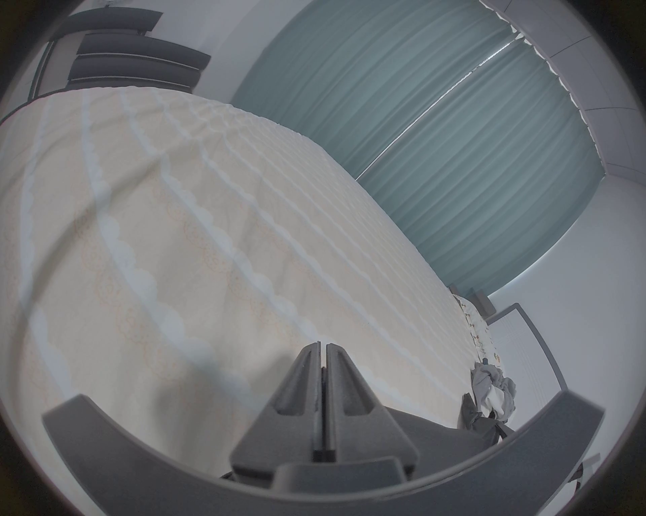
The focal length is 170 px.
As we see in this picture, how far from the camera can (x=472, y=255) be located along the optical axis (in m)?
1.294

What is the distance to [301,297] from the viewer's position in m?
0.173

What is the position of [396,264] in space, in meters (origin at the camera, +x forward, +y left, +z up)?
(0.496, -0.221, -0.019)

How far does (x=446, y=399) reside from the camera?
24.0 cm

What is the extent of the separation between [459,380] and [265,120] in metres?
1.070

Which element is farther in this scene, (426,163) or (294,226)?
(426,163)

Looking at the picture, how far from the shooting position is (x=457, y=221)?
1226 mm

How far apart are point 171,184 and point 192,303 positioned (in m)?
0.127

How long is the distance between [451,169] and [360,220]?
3.934 ft

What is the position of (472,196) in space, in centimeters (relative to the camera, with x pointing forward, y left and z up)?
(109.3, -121.8, 50.1)

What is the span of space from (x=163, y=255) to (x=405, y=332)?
349mm

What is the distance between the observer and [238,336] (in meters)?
0.109

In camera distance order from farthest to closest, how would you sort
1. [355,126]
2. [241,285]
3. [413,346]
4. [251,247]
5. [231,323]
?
[355,126] > [413,346] > [251,247] > [241,285] > [231,323]

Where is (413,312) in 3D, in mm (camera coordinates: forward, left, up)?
(363, -208, -125)

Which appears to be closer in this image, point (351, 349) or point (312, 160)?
point (351, 349)

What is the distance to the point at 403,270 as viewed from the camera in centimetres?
50.7

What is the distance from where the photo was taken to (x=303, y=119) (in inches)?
50.42

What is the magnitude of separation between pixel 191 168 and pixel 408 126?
4.936 ft

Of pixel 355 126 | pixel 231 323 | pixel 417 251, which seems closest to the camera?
pixel 231 323

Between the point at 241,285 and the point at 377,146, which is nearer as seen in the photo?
the point at 241,285

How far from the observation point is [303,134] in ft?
4.392

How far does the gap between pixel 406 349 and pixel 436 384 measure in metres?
0.118

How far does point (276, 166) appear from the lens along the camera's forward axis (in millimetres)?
332
